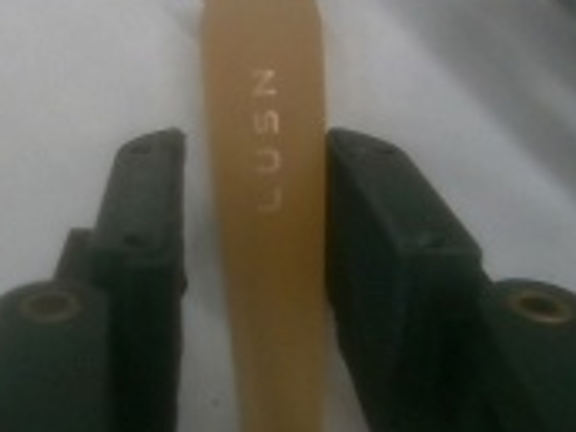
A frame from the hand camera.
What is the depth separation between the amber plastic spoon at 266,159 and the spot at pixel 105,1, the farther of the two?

Something like 3.2 centimeters.

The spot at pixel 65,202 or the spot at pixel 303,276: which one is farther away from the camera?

The spot at pixel 65,202 lies farther out.

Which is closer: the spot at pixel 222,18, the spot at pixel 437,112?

I'd say the spot at pixel 222,18.

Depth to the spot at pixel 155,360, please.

Maybe 6.9 centimeters.

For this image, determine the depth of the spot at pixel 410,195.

Somewhere near 7.8 centimeters.

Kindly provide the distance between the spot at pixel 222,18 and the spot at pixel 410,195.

Around 3.0 centimeters.

